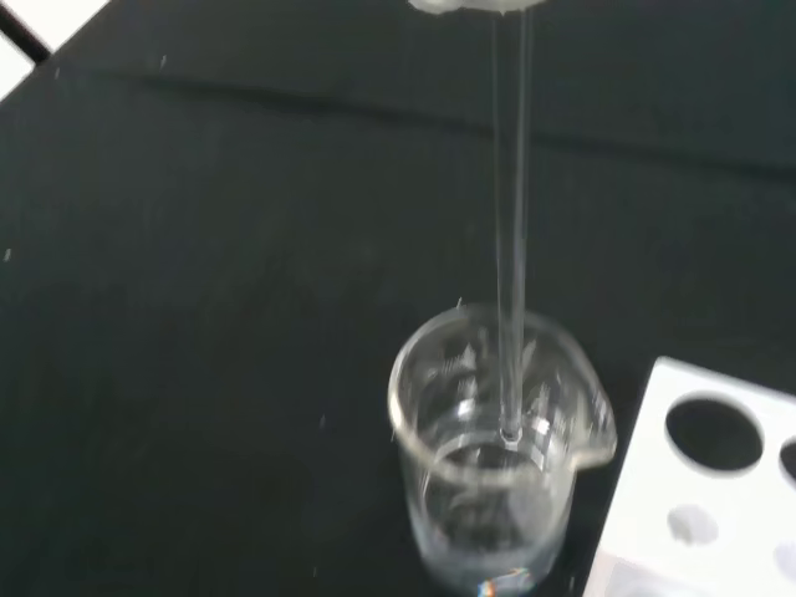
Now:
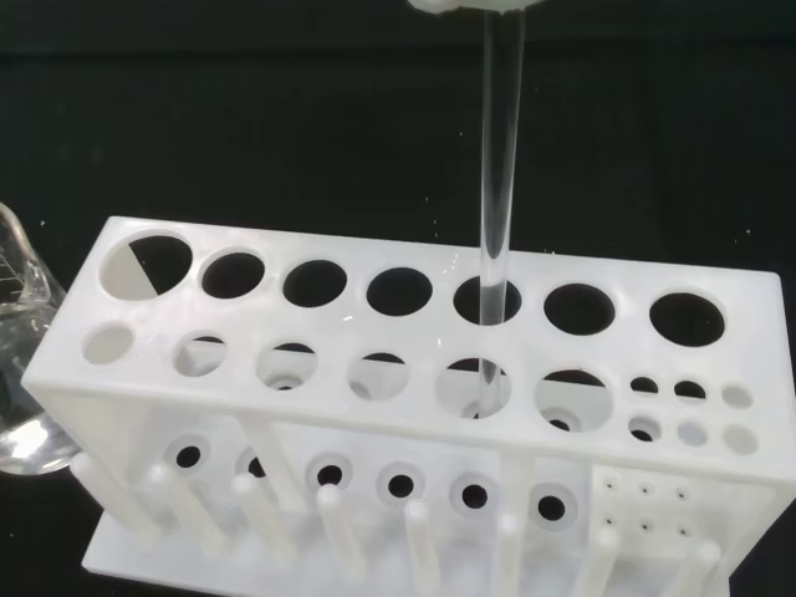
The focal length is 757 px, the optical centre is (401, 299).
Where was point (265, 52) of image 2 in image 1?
[677, 164]
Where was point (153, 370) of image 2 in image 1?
[750, 572]
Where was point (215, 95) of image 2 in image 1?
[627, 202]
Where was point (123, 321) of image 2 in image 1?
[702, 501]
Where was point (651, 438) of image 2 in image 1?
out of view
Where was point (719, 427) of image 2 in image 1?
out of view
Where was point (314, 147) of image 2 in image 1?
[741, 281]
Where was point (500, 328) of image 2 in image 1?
out of view
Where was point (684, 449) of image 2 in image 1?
out of view
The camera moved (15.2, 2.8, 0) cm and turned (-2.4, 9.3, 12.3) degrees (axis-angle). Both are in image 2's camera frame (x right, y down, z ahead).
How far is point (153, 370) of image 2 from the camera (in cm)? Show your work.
In image 1: (750, 572)
Lens distortion: small
With the camera's turn undone = (750, 572) rotated by (2.4, -9.3, -12.3) degrees = (650, 459)
Disparity in x = 650 - 153 = 497 px
Pixels from centre = 650 - 401 = 249 px
Depth = (focal length * move right - pixels from centre * move ahead) / disparity = (757 * 15.2 - 249 * 0) / 497 = (11506.4 - 0) / 497 = 11506.4 / 497 = 23.2 cm
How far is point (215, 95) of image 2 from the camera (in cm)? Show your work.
In image 1: (627, 202)
Lens distortion: small
With the camera's turn undone = (627, 202) rotated by (2.4, -9.3, -12.3) degrees = (472, 141)
Disparity in x = 472 - 215 = 257 px
Pixels from centre = 472 - 401 = 71 px
Depth = (focal length * move right - pixels from centre * move ahead) / disparity = (757 * 15.2 - 71 * 0) / 257 = (11506.4 - 0) / 257 = 11506.4 / 257 = 44.8 cm
